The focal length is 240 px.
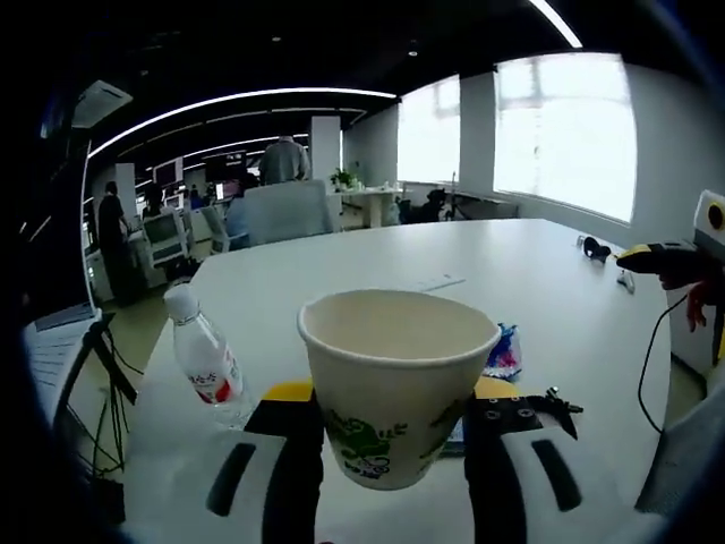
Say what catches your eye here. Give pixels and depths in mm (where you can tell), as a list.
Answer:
- water bottle [207, 363]
- paper cup [397, 374]: 62 mm
- desk [363, 278]: 593 mm

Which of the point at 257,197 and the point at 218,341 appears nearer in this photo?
the point at 218,341

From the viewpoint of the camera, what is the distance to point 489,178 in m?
2.54

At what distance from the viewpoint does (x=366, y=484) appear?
88 mm

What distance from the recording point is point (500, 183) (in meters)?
2.48

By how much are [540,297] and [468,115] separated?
3.11 meters

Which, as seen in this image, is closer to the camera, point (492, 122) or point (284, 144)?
point (284, 144)

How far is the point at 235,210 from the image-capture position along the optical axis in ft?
6.25

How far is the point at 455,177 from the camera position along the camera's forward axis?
307.9cm

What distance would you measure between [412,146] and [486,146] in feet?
5.46

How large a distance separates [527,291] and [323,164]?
18.000ft

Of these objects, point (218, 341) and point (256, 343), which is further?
point (256, 343)

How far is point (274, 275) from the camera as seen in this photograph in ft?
1.98

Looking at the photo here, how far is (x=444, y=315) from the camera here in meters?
0.11

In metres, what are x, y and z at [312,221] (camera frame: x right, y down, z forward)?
(-0.384, -0.304, 1.199)

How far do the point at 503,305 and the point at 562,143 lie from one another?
237.2 centimetres

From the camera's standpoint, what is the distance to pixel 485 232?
1046 mm

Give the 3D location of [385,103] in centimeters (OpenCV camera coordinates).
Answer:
(1.3, -367.7, 405.1)
